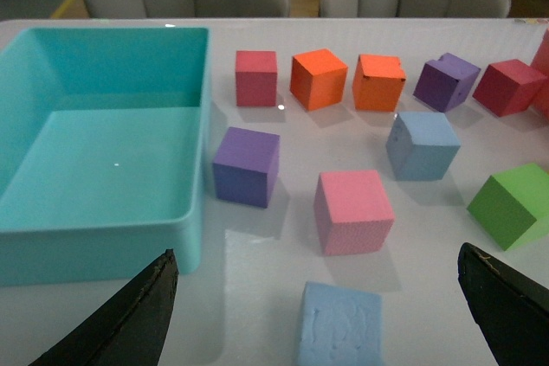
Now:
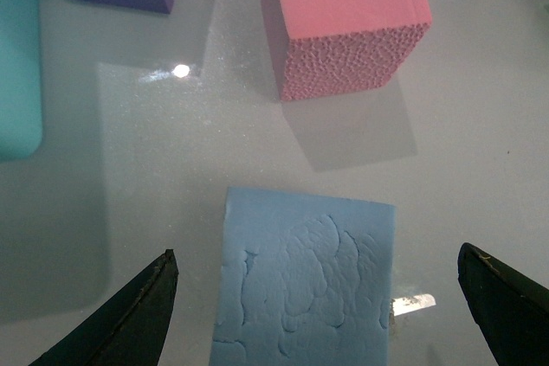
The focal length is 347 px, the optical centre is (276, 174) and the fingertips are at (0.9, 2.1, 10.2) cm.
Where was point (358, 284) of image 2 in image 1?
[366, 329]
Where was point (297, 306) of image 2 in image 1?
[338, 336]
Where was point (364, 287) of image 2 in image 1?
[369, 331]
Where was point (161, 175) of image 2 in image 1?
[258, 289]
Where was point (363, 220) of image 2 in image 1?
[367, 301]
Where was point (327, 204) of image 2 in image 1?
[351, 292]
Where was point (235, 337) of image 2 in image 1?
[310, 347]
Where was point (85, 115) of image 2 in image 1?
[219, 256]
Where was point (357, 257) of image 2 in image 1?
[365, 317]
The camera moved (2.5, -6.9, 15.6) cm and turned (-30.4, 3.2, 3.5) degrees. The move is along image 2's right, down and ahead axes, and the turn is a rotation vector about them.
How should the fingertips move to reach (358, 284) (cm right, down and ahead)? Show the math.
Same point in image 1: (366, 329)
Lens distortion: small
Corrected for the turn = (366, 329) rotated by (30.4, -3.2, -3.5) degrees = (342, 130)
Disparity in y = 130 - 284 = -154 px
Pixels from centre = 130 - 174 = -44 px
Depth = (focal length · move down - pixels from centre · move ahead) / disparity = (347 · (-6.9) - (-44) · 15.6) / (-154) = (-2394.3 - (-686.4)) / (-154) = -1707.9 / (-154) = 11.1 cm
Right of the camera = (x - centre x) · depth / focal length = (358 - 276) · 11.1 / 347 = 2.6 cm
Down from the camera = (y - centre y) · depth / focal length = (284 - 174) · 11.1 / 347 = 3.5 cm
From the fingertips = (right, down, depth) - fingertips = (2.6, 3.5, 11.1) - (0.9, 2.1, 10.2) = (1.7, 1.4, 0.9) cm
Is that point where the fingertips would close? maybe
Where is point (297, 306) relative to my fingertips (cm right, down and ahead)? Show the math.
Same point in image 1: (338, 336)
Lens distortion: small
Corrected for the turn = (338, 336) rotated by (30.4, -3.2, -3.5) degrees = (317, 138)
Disparity in y = 138 - 306 = -168 px
Pixels from centre = 138 - 174 = -36 px
Depth = (focal length · move down - pixels from centre · move ahead) / disparity = (347 · (-6.9) - (-36) · 15.6) / (-168) = (-2394.3 - (-561.6)) / (-168) = -1832.7 / (-168) = 10.9 cm
Right of the camera = (x - centre x) · depth / focal length = (297 - 276) · 10.9 / 347 = 0.7 cm
Down from the camera = (y - centre y) · depth / focal length = (306 - 174) · 10.9 / 347 = 4.1 cm
From the fingertips = (right, down, depth) - fingertips = (0.7, 4.1, 10.9) - (0.9, 2.1, 10.2) = (-0.2, 2.0, 0.7) cm
Is that point where the fingertips would close? no
